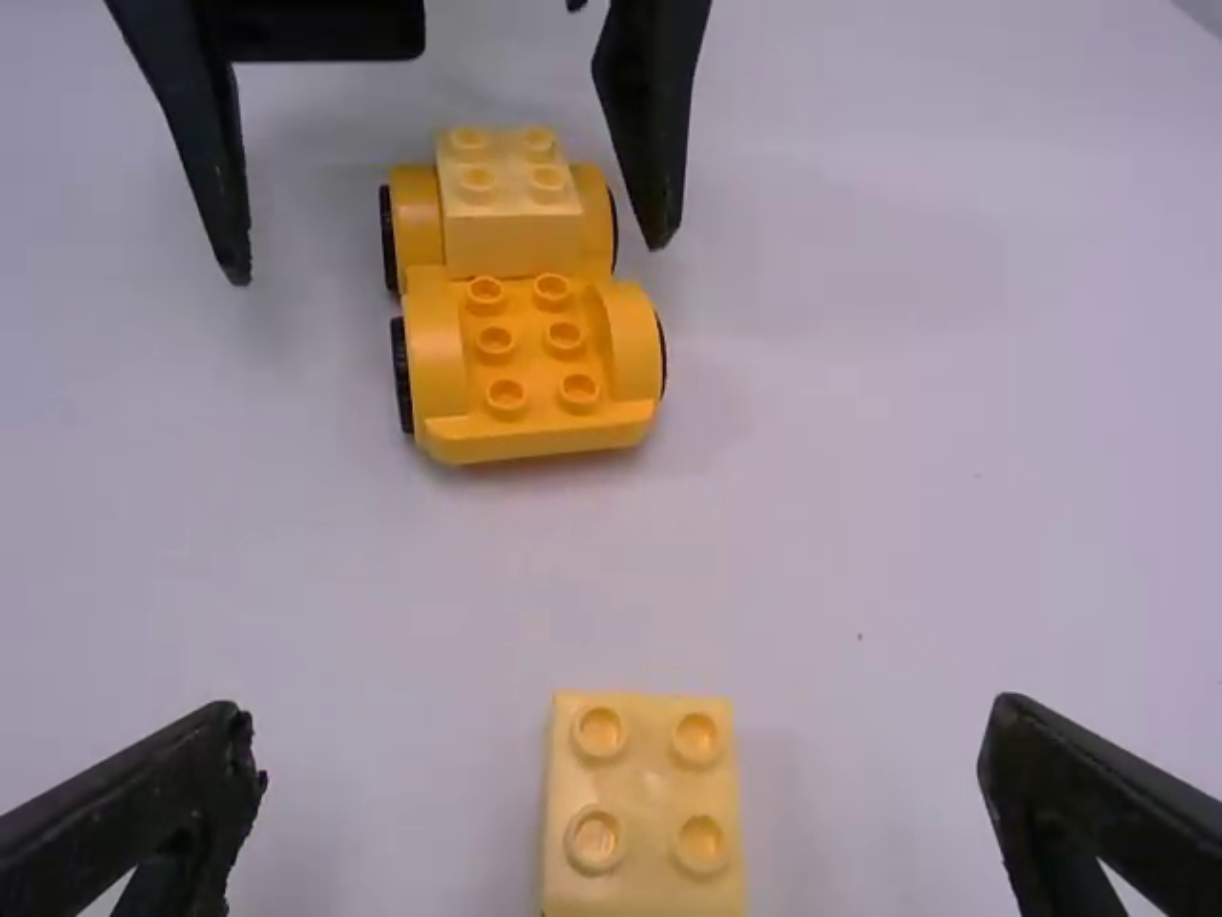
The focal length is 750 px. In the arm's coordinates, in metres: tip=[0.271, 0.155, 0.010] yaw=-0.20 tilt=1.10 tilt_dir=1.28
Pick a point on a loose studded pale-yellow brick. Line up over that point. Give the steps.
Loose studded pale-yellow brick: at (648, 812)
Where the gripper would land: (585, 804)
Error right in the picture ≈ 0.010 m
Error up in the picture ≈ -0.001 m
Picture right, in the arm's axes = (cos(yaw), sin(yaw)) = (cos(-0.20), sin(-0.20)) = (0.980, -0.199)
Picture up, in the arm's axes = (-sin(yaw), cos(yaw)) = (0.199, 0.980)
Move = error right × picture right + error up × picture up = 0.010 × (0.980, -0.199) + (-0.001) × (0.199, 0.980) = (0.010, -0.003) m
Goal = tip + move = (0.271, 0.155) + (0.010, -0.003) = (0.281, 0.152) m
Length of the move = √(0.010² + (-0.003)²) = 0.010 m
Lined up to begin with (within 0.02 m)? 0.010 < 0.02, so yes
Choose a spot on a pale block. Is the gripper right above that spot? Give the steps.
Pale block: at (512, 228)
Where the gripper would land: (585, 804)
Error right in the picture ≈ -0.021 m
Error up in the picture ≈ 0.120 m
Picture right, in the arm's axes = (cos(yaw), sin(yaw)) = (cos(-0.20), sin(-0.20)) = (0.980, -0.199)
Picture up, in the arm's axes = (-sin(yaw), cos(yaw)) = (0.199, 0.980)
Move = error right × picture right + error up × picture up = -0.021 × (0.980, -0.199) + 0.120 × (0.199, 0.980) = (0.003, 0.122) m
Goal = tip + move = (0.271, 0.155) + (0.003, 0.122) = (0.274, 0.277) m
Length of the move = √(0.003² + 0.122²) = 0.122 m
Lined up (within 0.02 m)? 0.122 ≥ 0.02, so no
